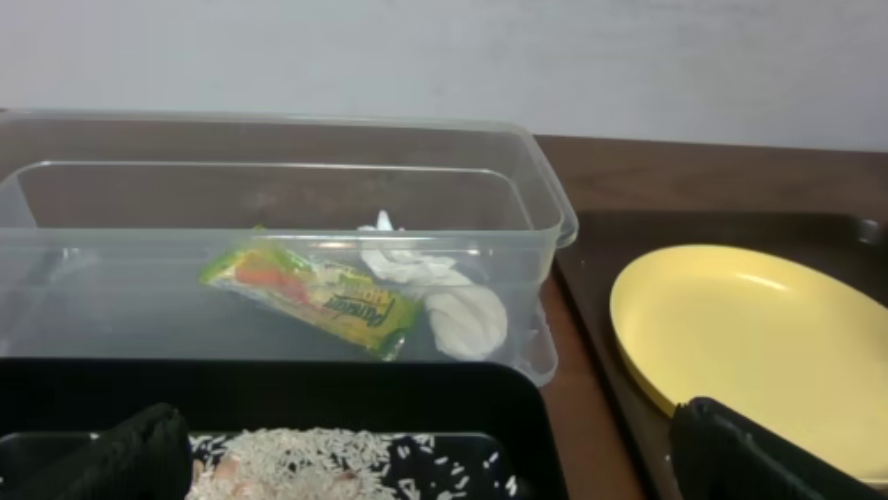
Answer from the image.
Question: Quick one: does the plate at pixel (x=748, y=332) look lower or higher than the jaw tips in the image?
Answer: In the image, the plate at pixel (x=748, y=332) appears higher than the jaw tips.

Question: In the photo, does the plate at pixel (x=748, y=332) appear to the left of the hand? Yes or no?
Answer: no

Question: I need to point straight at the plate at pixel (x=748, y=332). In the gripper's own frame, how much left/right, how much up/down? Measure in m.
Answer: It's 0.201 m to the right and 0.144 m down.

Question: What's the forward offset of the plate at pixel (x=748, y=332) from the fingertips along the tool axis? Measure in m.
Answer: 0.223 m from the fingertips.

